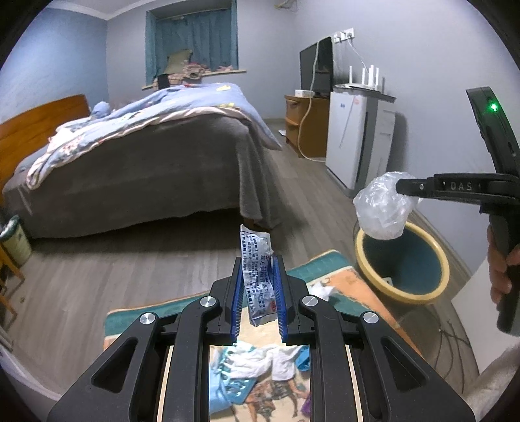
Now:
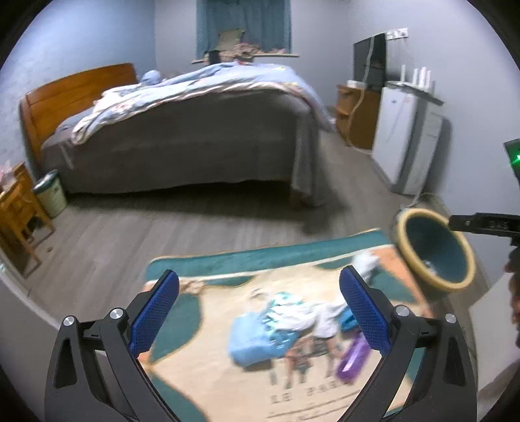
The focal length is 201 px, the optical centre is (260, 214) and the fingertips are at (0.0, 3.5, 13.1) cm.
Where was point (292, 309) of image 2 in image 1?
[243, 357]
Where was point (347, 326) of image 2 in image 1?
[306, 367]
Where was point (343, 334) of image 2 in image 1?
[303, 375]
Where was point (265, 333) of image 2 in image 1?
[220, 383]
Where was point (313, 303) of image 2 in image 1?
[265, 348]
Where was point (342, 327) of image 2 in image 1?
[300, 368]
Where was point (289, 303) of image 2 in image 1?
[240, 350]
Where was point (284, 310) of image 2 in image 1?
[235, 359]
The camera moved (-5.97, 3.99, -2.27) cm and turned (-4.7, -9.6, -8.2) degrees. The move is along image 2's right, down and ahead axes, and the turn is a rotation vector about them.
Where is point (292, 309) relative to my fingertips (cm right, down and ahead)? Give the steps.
In image 1: (243, 357)
Lens distortion: too large to triangulate
Depth ≈ 27.7 cm
Right of the camera ≈ 4.8 cm
Down from the camera ≈ 14.5 cm
Offset = (right, down, depth) − fingertips = (4.8, 14.5, 27.7) − (0.0, 3.5, 13.1) = (4.8, 11.0, 14.6) cm
If I closed now, would that point be between the fingertips? no
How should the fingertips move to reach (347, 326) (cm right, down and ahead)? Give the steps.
In image 1: (306, 367)
Lens distortion: too large to triangulate
Depth ≈ 23.9 cm
Right of the camera ≈ 12.7 cm
Down from the camera ≈ 16.3 cm
Offset = (right, down, depth) − fingertips = (12.7, 16.3, 23.9) − (0.0, 3.5, 13.1) = (12.7, 12.8, 10.8) cm
If I closed now, would that point be between the fingertips? no
